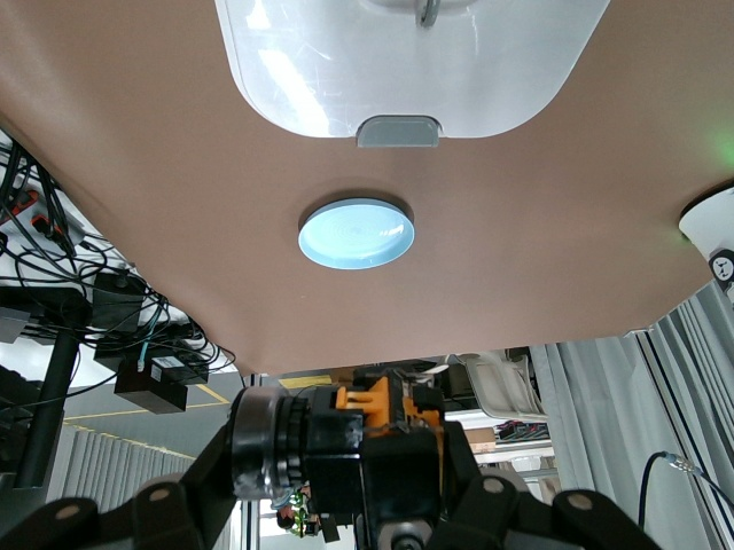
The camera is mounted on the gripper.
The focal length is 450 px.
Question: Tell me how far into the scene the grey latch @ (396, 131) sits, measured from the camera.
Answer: roughly 0.339 m

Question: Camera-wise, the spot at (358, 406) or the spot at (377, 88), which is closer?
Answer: the spot at (358, 406)

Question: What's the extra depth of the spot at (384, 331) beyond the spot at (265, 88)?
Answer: roughly 0.806 m

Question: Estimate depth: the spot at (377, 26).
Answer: roughly 0.267 m

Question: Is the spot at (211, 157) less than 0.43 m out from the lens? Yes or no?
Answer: no

